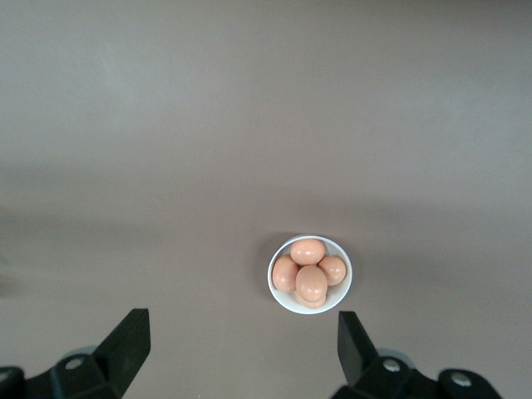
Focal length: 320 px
### How would the fingertips need to move, in centimetres along the camera axes x right, y down, z forward, to reach the brown egg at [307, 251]? Give x, y, z.
(6.6, 1.0, 28.3)

